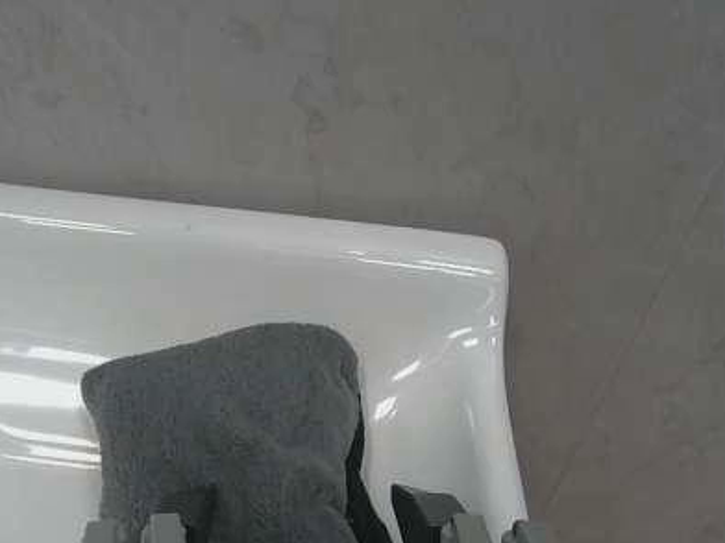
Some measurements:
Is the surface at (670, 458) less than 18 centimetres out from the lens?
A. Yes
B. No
B. No
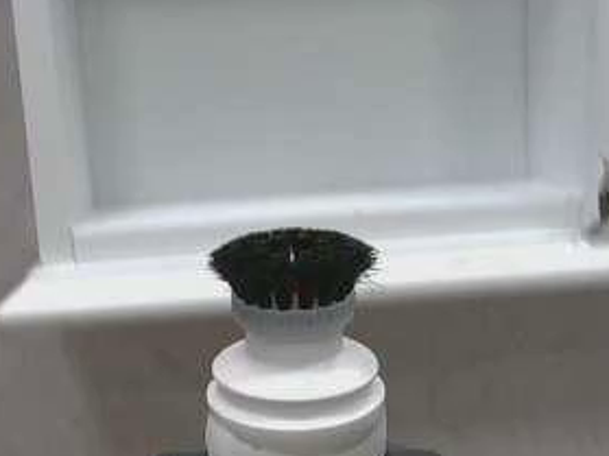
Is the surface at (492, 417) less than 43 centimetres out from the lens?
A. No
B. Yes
A. No
